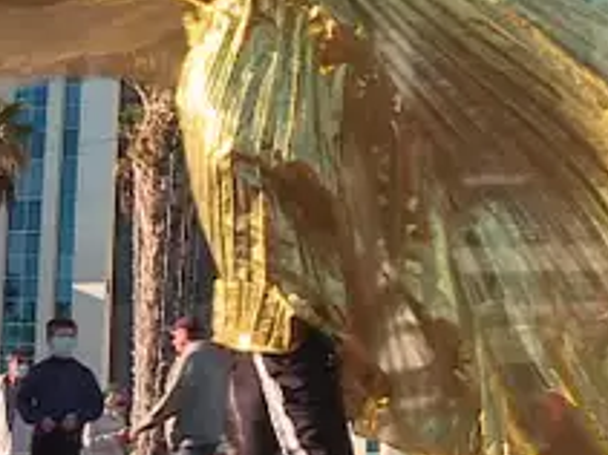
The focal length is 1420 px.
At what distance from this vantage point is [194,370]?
9437 mm

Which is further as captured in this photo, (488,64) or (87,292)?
(87,292)

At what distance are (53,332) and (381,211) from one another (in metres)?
7.54

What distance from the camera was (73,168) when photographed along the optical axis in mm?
57400

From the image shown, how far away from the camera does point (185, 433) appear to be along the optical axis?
9.66m

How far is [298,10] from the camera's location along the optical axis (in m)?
3.74

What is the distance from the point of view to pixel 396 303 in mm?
4160

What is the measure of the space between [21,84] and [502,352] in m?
1.76

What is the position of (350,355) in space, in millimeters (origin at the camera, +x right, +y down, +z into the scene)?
(127, 358, 4032)

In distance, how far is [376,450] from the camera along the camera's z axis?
131ft

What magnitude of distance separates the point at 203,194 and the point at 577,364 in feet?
3.96

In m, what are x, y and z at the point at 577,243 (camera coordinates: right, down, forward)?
(0.78, 0.04, 4.15)

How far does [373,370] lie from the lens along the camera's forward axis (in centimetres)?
411

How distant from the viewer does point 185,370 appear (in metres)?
9.39

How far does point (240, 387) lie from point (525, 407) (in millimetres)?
817

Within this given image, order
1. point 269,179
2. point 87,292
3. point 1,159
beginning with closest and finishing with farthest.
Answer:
point 269,179, point 1,159, point 87,292

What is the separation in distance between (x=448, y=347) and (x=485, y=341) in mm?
109

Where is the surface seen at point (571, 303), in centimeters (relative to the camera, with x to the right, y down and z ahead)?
(76, 21, 414)

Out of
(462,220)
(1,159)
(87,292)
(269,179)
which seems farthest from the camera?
(87,292)

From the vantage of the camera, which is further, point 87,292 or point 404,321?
point 87,292

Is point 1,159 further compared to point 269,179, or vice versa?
point 1,159

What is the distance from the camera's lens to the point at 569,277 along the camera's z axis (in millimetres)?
4151

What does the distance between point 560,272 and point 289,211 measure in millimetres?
941
